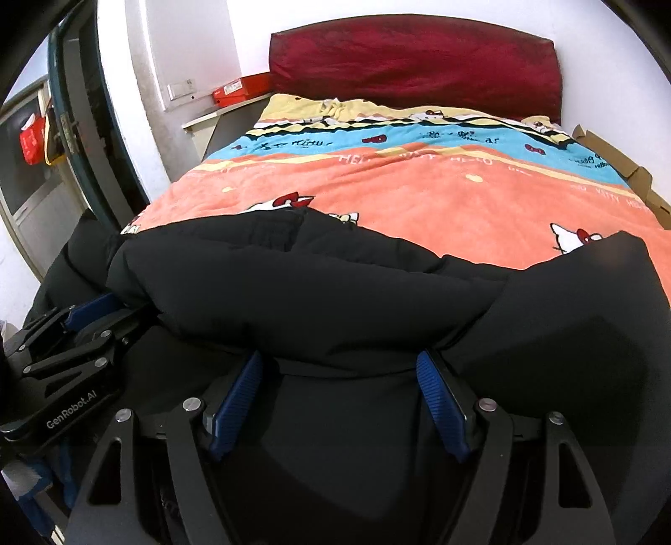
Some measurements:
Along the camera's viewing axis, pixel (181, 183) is 25.0 in out.
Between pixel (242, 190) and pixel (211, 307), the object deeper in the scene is pixel (242, 190).
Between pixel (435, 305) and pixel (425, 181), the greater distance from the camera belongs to pixel (425, 181).
